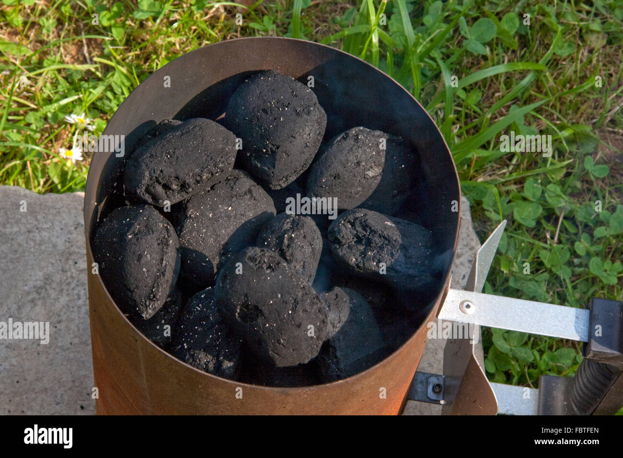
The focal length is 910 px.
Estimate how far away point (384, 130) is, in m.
0.503
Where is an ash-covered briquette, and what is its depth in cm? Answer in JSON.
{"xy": [219, 225], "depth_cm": 46.3}
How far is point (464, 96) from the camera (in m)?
0.683
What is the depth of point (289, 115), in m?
0.469
